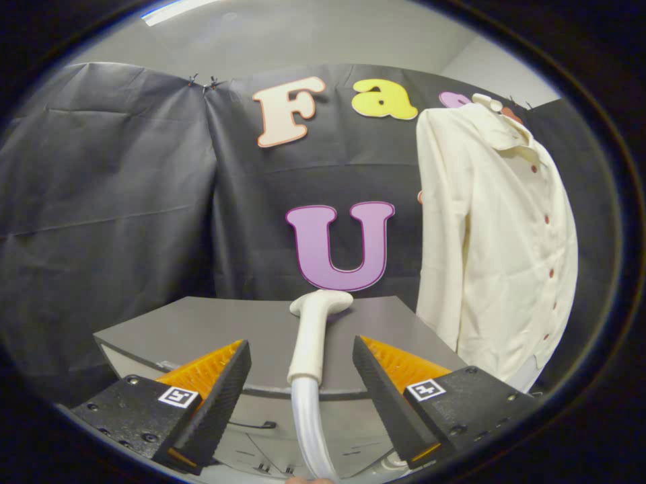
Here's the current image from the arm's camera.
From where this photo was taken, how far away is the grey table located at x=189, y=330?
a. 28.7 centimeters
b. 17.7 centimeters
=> a. 28.7 centimeters
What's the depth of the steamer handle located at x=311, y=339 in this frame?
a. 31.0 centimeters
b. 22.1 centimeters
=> b. 22.1 centimeters
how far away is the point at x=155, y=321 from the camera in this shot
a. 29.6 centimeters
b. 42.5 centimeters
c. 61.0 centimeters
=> a. 29.6 centimeters
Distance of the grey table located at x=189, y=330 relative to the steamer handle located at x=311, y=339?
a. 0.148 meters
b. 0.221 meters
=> b. 0.221 meters
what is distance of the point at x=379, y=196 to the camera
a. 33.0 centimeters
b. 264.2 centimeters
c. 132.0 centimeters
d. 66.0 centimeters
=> d. 66.0 centimeters
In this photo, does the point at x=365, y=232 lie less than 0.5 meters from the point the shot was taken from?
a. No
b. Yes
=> a. No
